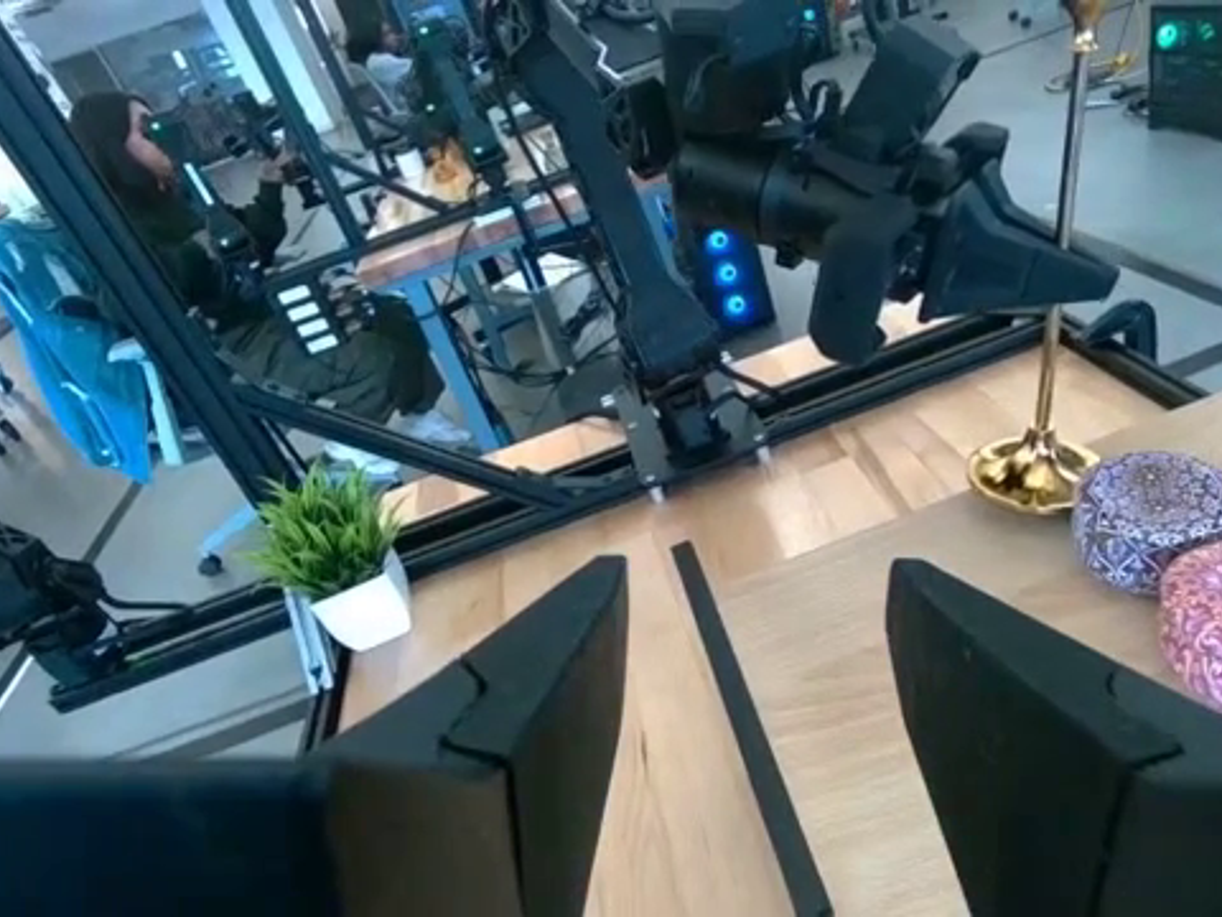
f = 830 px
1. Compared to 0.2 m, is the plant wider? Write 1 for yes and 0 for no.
0
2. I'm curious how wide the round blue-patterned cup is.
Approximately 0.069 m.
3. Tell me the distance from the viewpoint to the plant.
Somewhere near 0.654 m.
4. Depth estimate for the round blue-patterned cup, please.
Depth: 0.337 m.
